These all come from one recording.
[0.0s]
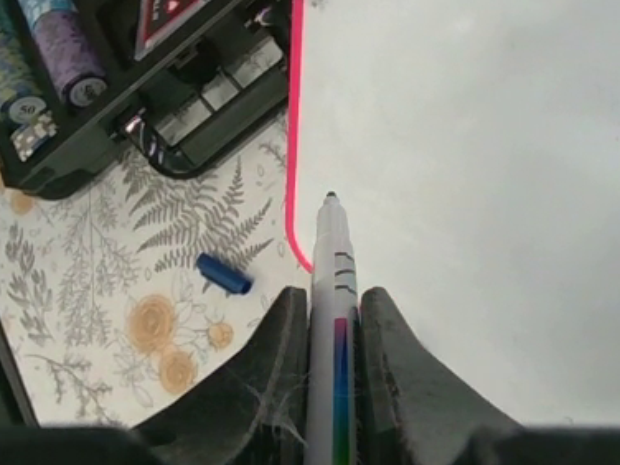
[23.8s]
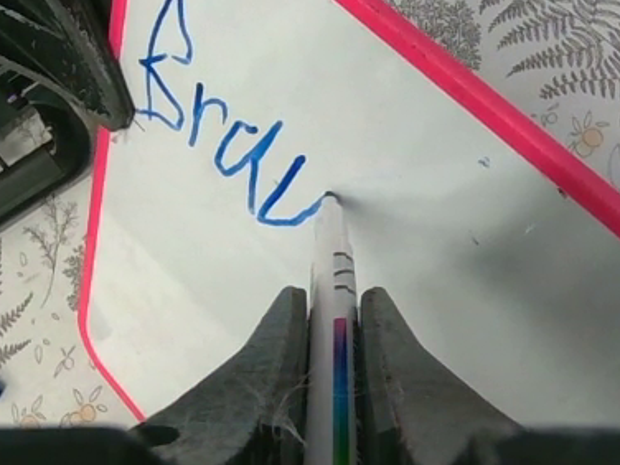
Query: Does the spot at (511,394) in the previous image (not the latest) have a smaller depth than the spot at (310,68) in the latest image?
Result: No
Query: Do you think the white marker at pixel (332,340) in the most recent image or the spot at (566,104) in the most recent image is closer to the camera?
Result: The white marker at pixel (332,340) in the most recent image
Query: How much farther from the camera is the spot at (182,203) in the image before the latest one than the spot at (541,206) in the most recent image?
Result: 35.7 centimeters
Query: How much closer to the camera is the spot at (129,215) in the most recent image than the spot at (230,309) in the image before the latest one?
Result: 17.8 centimeters
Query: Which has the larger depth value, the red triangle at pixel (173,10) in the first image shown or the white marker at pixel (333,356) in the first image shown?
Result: The red triangle
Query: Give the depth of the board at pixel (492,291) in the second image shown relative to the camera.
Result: 17.5 centimeters
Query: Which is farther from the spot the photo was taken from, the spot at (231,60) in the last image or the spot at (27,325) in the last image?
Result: The spot at (27,325) in the last image
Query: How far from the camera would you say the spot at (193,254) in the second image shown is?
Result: 27.3 centimeters
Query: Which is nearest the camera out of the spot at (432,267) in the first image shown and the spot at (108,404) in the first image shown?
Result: The spot at (432,267) in the first image shown
